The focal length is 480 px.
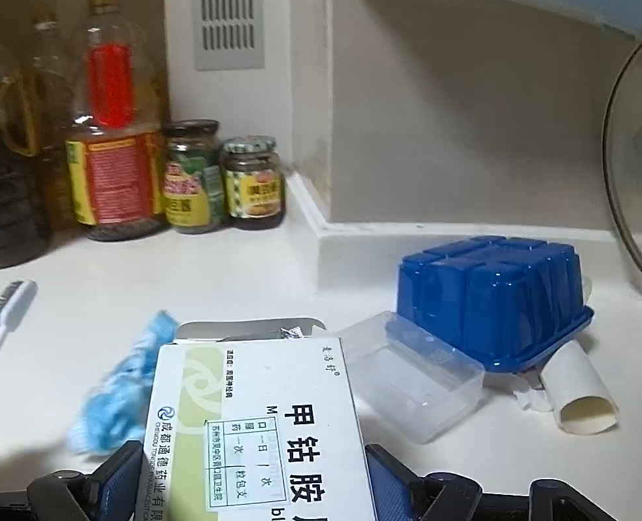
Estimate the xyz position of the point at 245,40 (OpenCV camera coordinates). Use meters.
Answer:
(-0.081, -0.266, 0.542)

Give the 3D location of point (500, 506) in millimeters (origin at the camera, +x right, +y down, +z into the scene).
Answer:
(36, 45, 81)

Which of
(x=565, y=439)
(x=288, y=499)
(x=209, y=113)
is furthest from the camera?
(x=209, y=113)

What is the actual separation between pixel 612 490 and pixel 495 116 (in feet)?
0.988

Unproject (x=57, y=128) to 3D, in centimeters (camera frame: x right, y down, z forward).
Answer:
(-29.1, -16.1, 48.8)

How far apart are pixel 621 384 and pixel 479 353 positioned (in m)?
0.137

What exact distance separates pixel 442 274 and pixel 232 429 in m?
0.210

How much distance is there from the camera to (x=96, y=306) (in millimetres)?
386

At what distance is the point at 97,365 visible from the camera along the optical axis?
0.307 m

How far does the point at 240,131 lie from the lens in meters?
0.583

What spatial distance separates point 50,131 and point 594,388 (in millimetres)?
567

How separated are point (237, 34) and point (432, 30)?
27.2cm

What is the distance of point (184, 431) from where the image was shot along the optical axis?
0.430 feet

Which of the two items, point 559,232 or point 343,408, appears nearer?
point 343,408

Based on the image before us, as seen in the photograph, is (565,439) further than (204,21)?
No

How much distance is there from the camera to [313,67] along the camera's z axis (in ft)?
1.398

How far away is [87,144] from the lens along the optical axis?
0.475 metres

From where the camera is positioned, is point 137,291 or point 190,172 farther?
point 190,172

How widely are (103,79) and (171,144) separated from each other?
106 mm

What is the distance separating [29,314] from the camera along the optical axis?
1.209 feet

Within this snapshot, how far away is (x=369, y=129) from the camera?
0.379 metres

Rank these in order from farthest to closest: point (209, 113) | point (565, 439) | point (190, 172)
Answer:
point (209, 113) → point (190, 172) → point (565, 439)

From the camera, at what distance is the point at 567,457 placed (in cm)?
24.7
